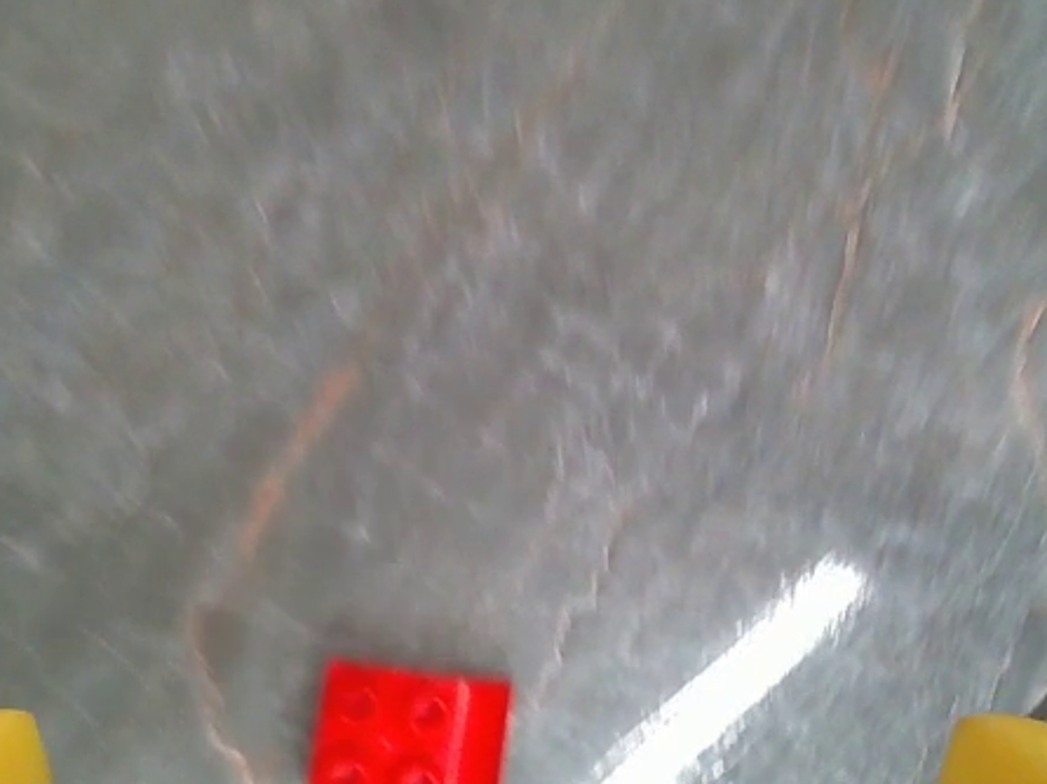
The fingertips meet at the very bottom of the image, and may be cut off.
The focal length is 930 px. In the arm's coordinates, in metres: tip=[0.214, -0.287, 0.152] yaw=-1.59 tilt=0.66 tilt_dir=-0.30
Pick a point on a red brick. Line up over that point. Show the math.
Red brick: pixel (409, 738)
Where the gripper would land: (386, 661)
Gap right in the picture ≈ 0.005 m
Gap up in the picture ≈ -0.017 m
Picture right, in the arm's axes = (cos(yaw), sin(yaw)) = (cos(-1.59), sin(-1.59)) = (-0.019, -1.000)
Picture up, in the arm's axes = (-sin(yaw), cos(yaw)) = (1.000, -0.019)
Move = gap right * picture right + gap up * picture up = 0.005 * (-0.019, -1.000) + (-0.017) * (1.000, -0.019) = (-0.017, -0.005) m
Goal = tip + move = (0.214, -0.287) + (-0.017, -0.005) = (0.197, -0.292) m
Length of the move = sqrt((-0.017)^2 + (-0.005)^2) = 0.018 m
Lined up to begin with (within 0.02 m)? 0.018 < 0.02, so yes
